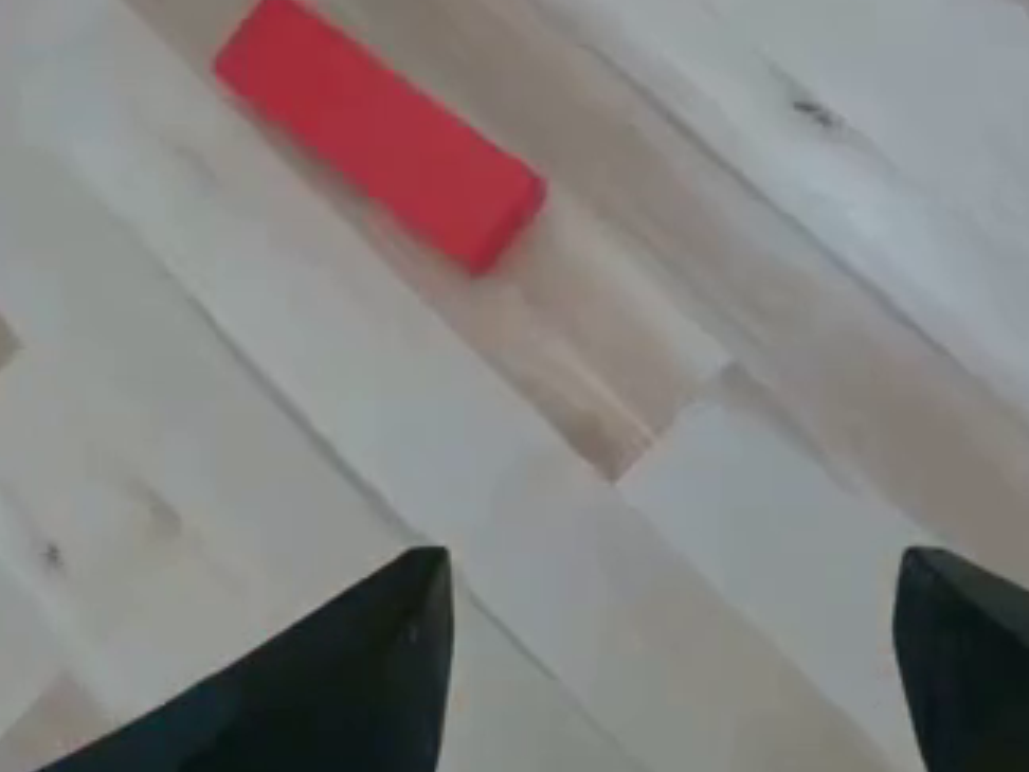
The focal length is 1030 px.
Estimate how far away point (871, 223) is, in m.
0.251
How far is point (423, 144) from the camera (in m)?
0.260
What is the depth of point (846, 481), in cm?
24.7
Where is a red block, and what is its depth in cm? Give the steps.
Location: (455, 189)
Edge pixels: (346, 176), (411, 86)
Apparent size = sqrt((411 - 346)**2 + (176 - 86)**2) = 111 px
Real size ~ 2.9 cm
Distance = focal length * real size / apparent size = 1030 * 2.9 / 111 = 26.9 cm
